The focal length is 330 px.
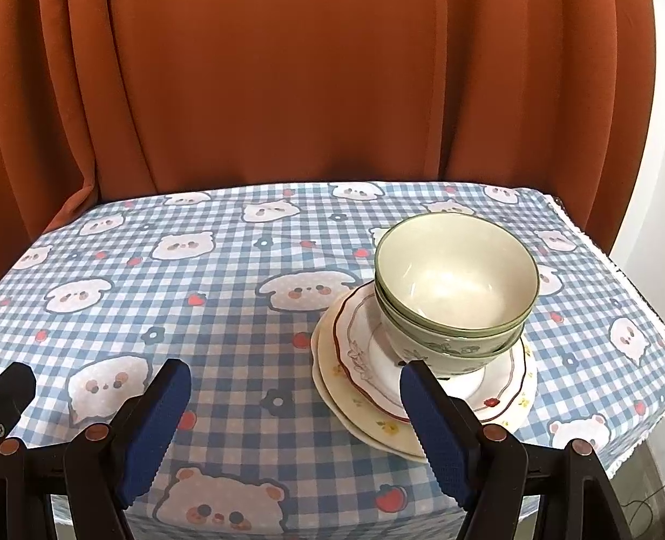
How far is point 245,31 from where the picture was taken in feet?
1.46

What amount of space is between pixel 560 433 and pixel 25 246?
1.00m

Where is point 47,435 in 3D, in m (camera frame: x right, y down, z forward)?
(-0.261, 0.156, 0.195)

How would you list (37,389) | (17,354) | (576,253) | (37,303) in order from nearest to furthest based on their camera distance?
1. (37,389)
2. (17,354)
3. (37,303)
4. (576,253)

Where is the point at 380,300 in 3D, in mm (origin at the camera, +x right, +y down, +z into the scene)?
(33, 20, 222)

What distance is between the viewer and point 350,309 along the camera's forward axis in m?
0.29

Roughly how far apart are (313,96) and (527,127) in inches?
18.91

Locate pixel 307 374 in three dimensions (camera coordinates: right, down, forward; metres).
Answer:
(-0.022, 0.096, 0.295)

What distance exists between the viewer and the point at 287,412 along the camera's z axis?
0.26m

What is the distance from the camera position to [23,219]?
48.9 cm

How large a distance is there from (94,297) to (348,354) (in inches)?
13.41

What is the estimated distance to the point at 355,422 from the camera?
0.21 m

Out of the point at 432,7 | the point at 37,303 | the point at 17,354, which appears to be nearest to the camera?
the point at 17,354

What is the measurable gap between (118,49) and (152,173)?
27.2cm

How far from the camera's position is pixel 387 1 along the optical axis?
1.420 feet

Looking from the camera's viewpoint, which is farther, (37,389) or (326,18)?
(326,18)

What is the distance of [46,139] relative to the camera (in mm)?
475

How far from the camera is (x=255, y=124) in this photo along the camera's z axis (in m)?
0.56

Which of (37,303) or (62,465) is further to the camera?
(37,303)

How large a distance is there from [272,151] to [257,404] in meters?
0.48

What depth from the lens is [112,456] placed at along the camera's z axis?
0.06m

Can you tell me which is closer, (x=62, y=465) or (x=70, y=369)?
(x=62, y=465)

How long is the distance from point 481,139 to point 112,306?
2.404 ft
